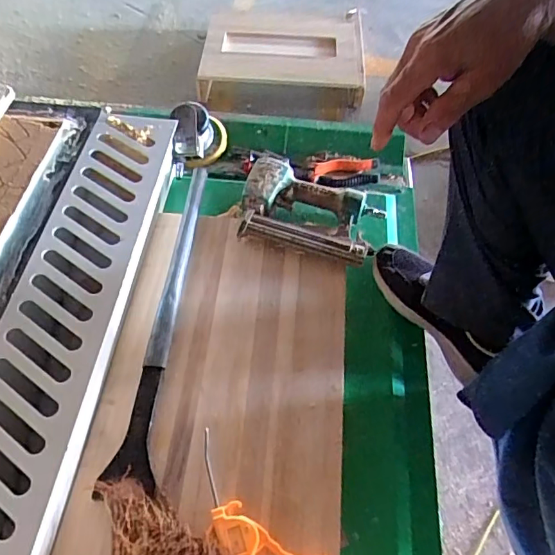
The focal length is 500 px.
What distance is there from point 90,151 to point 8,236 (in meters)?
0.19

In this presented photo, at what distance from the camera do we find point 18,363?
1.905 feet

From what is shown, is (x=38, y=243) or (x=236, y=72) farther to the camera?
(x=236, y=72)

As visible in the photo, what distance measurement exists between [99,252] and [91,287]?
60 millimetres

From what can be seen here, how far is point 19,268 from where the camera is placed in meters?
0.66

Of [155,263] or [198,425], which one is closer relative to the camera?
[198,425]

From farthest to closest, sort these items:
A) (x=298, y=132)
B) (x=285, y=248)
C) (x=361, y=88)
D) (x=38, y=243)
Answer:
(x=361, y=88)
(x=298, y=132)
(x=285, y=248)
(x=38, y=243)

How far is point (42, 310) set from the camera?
0.62m

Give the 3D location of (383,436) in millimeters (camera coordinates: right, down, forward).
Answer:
(142, 212, 672)

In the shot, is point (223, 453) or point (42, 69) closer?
point (223, 453)

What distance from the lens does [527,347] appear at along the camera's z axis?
0.55 metres

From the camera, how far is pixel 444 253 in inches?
25.52

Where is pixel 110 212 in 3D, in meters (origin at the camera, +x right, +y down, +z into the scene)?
(-0.238, -0.093, 0.720)

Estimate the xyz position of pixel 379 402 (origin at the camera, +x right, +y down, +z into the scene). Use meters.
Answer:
(0.140, 0.171, 0.690)

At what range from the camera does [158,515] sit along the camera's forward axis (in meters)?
0.56

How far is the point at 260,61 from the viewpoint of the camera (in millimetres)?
2233

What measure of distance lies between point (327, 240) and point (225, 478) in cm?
37.8

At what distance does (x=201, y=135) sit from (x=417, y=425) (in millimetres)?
603

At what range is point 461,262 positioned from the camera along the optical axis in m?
0.65

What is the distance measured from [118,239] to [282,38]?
203.3cm

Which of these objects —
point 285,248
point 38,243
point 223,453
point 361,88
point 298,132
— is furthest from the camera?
point 361,88

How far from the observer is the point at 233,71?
221.7cm

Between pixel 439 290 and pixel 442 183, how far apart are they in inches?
56.18
